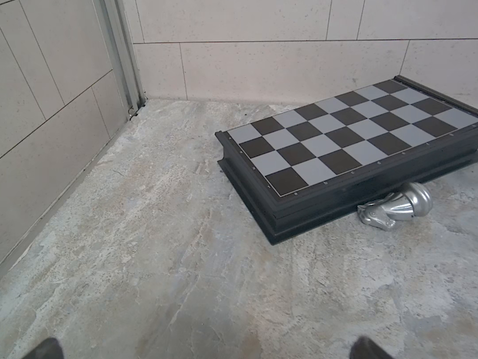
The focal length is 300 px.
**How far is the chessboard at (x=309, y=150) beyond where the jaws currently end, along the gripper axis? Give it in centimetres.**
around 20.4 centimeters

**Exercise: find the lateral displacement from the fingertips to the chessboard. Give it in centimetres.**
right by 10.3 centimeters

